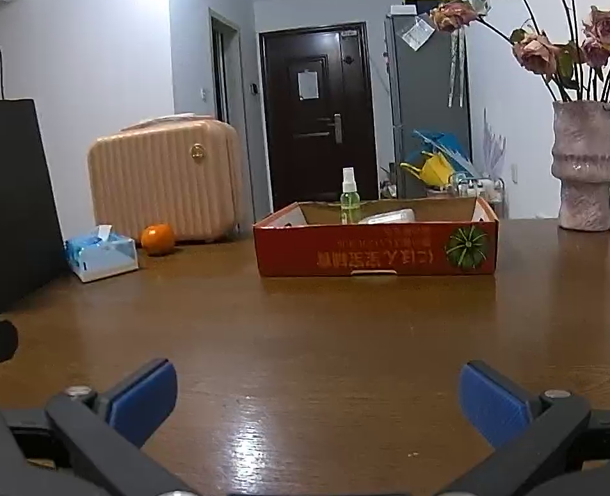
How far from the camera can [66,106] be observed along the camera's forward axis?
3150 mm

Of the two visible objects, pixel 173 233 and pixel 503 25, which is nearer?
pixel 173 233

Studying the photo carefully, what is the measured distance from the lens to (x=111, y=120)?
3.125 meters

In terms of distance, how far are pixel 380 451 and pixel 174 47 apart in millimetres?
3281

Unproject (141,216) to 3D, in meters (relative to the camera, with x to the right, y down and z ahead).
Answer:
(-0.331, -0.064, 0.924)

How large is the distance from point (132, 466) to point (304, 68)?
533.1 cm

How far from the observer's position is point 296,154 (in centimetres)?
525.2

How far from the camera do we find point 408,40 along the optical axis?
123.78 inches

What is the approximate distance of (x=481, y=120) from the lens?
9.053 feet

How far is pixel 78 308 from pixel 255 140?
4554 mm

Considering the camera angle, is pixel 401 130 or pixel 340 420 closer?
pixel 340 420

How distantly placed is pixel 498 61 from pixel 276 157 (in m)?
3.377

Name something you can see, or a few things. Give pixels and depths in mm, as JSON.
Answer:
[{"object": "spray bottle", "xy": [349, 196], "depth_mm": 803}]

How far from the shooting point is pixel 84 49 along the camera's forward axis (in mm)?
3033

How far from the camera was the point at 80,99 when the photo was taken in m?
3.123

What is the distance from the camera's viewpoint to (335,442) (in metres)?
0.291

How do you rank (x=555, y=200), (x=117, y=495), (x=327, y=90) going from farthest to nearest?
(x=327, y=90) → (x=555, y=200) → (x=117, y=495)

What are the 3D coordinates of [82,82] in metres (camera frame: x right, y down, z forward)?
(-1.639, -1.208, 3.090)
